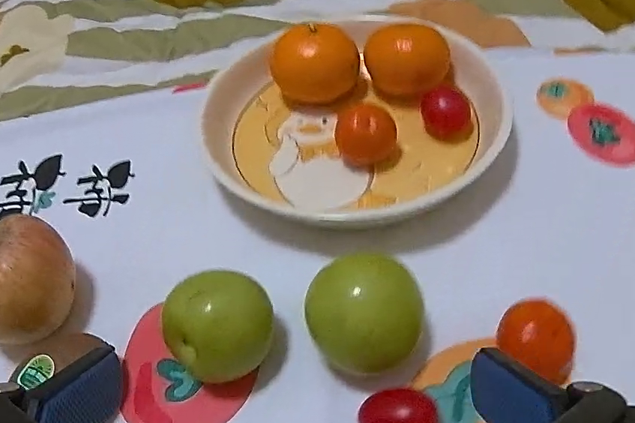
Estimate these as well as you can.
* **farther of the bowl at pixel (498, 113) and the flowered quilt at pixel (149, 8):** the flowered quilt
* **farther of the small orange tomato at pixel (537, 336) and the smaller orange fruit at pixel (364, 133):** the smaller orange fruit
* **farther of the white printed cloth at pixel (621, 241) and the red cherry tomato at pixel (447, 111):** the red cherry tomato
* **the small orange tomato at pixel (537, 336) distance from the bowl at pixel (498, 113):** 14.8 cm
